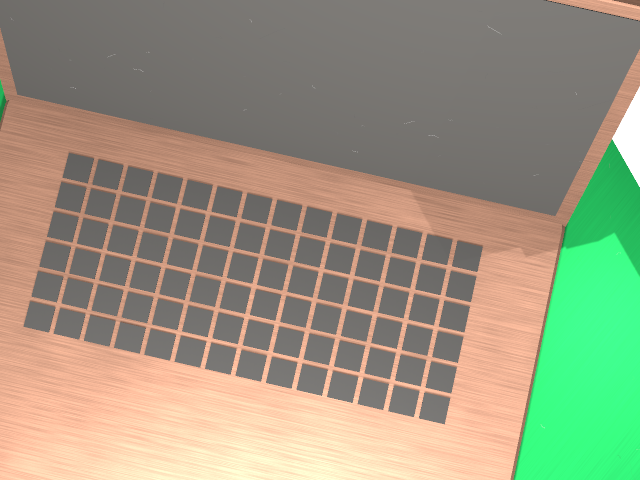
what depth is the laptop at pixel (289, 229) at -> Roughly 81.4 cm.
depth of the point at (355, 205) -> Roughly 81.6 cm.
How far would I have to move to get from the laptop at pixel (289, 229) to the point at (278, 315) in a straight line? -> Roughly 5.4 cm.
How far do you reckon the point at (290, 408) is from the point at (465, 300)? -> Roughly 12.5 cm.
What's the camera's distance to the point at (278, 315)? -> Roughly 80.6 cm.
